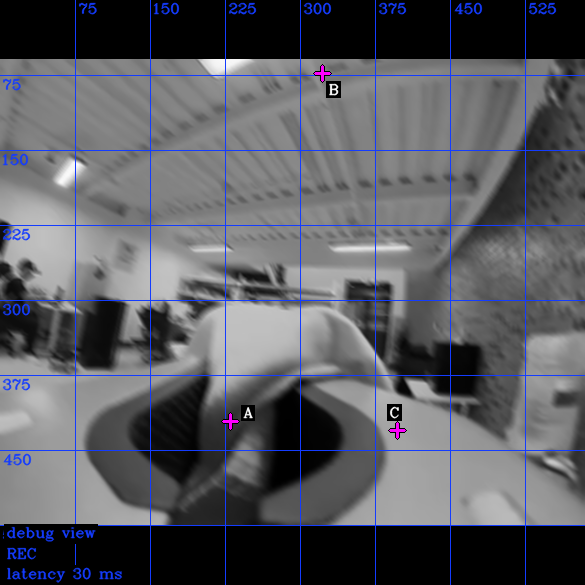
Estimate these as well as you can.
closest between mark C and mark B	mark C
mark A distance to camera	0.065 meters
